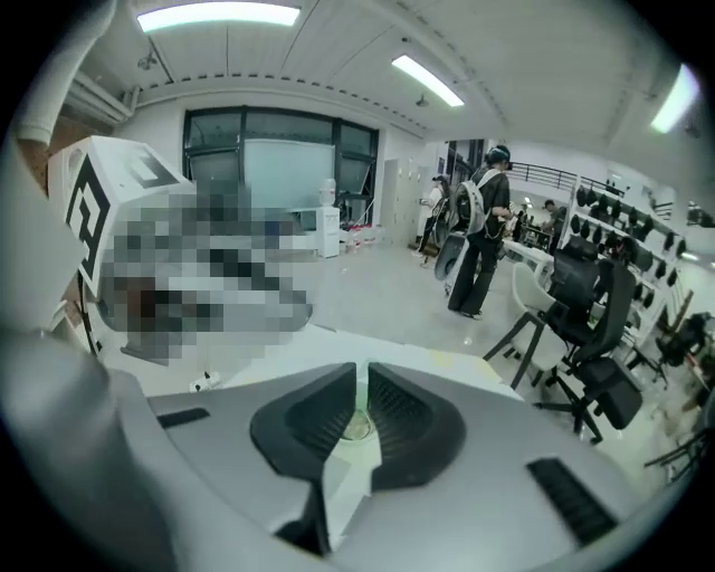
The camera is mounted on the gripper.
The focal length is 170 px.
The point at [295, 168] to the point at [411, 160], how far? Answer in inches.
86.8 in
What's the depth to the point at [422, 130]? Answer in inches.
118.8 in
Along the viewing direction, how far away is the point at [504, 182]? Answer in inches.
38.4 in
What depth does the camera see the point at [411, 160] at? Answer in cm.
283.2 cm
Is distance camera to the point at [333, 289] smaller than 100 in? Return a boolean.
True
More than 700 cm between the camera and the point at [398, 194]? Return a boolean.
False
